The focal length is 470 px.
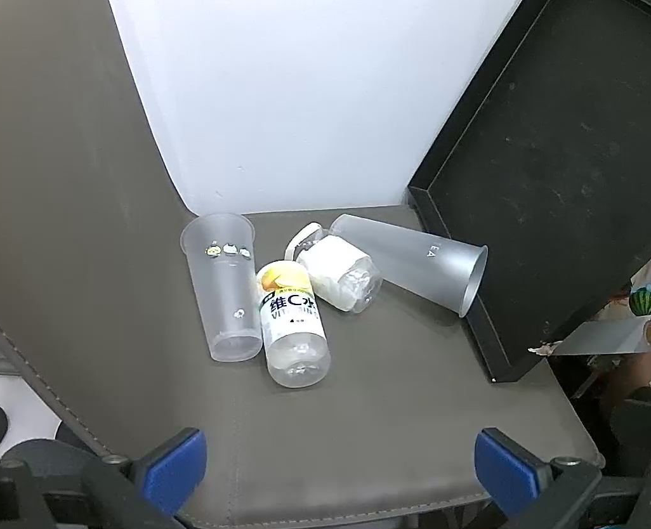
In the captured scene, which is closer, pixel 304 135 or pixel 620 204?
pixel 620 204

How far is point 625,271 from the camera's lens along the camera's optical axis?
1.220ft

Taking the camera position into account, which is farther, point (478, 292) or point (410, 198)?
point (410, 198)

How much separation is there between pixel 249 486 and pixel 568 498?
339 mm

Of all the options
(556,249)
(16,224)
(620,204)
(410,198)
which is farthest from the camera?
(410,198)

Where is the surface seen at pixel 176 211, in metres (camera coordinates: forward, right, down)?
(0.558, -0.176, -0.066)

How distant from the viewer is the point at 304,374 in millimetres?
444

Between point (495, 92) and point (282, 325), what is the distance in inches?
16.30

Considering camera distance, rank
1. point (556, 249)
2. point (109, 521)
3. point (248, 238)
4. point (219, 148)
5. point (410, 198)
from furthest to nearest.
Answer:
1. point (410, 198)
2. point (219, 148)
3. point (248, 238)
4. point (556, 249)
5. point (109, 521)

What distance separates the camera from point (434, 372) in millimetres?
489

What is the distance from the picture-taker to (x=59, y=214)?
26.9cm

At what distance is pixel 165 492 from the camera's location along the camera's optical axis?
0.347 feet

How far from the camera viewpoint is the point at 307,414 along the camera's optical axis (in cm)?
43.0

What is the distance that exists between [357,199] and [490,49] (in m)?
0.29

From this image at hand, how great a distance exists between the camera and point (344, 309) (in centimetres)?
53.0

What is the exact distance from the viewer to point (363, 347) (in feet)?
1.65

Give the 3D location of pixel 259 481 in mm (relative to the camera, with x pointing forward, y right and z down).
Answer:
(373, -56, 177)

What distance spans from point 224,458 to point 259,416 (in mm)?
54

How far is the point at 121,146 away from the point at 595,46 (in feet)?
1.61

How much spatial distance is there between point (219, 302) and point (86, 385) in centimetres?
20.9

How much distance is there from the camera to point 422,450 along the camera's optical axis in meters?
0.42

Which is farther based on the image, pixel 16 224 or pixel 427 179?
pixel 427 179

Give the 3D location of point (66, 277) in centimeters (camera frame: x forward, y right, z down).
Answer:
(26.7, -15.6, 0.4)
